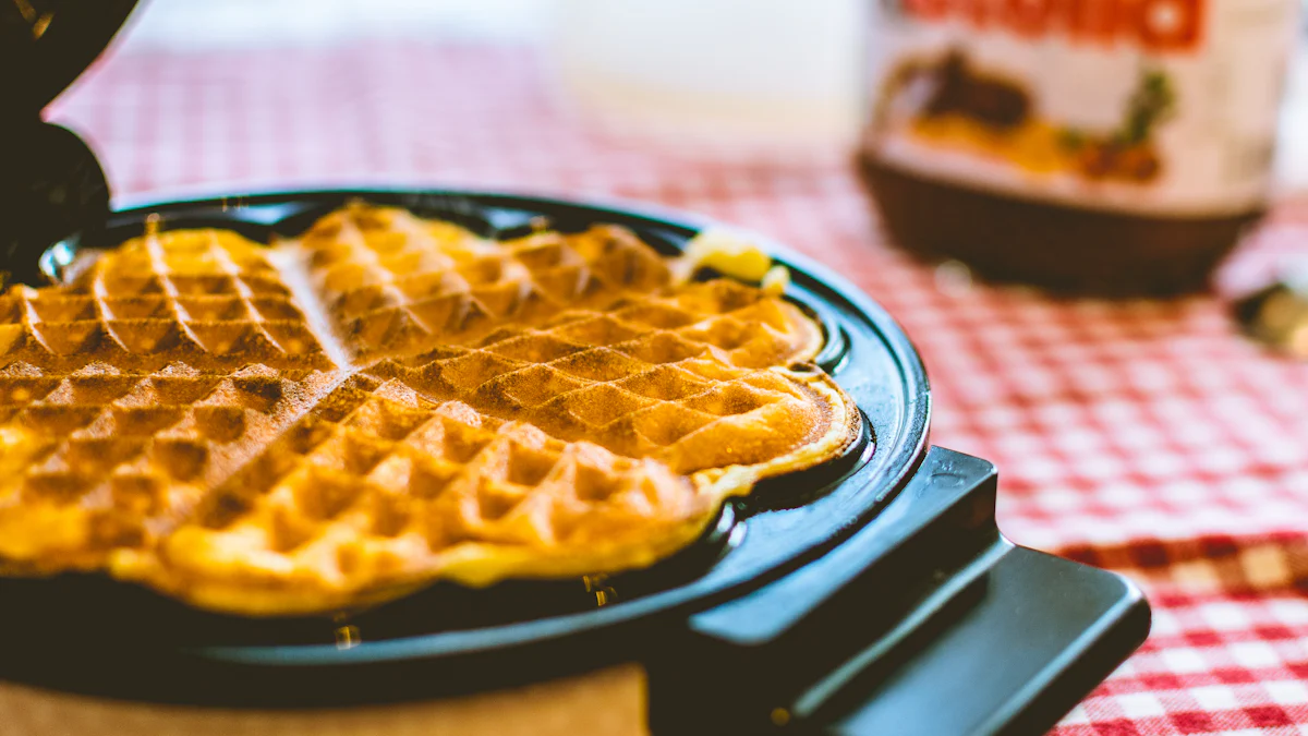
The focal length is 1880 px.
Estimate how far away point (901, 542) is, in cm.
32.7
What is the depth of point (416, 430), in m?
0.362
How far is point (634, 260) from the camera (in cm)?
44.2
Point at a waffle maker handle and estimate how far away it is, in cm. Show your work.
Pixel: (905, 629)
Edges: (650, 679), (1137, 590)
Size in pixels = sqrt((1137 - 650)^2 + (679 - 590)^2) = 495 px
Actual size: about 8.5 cm
Distance = focal length * actual size / size in pixels = 1880 * 8.5 / 495 = 32.3 cm
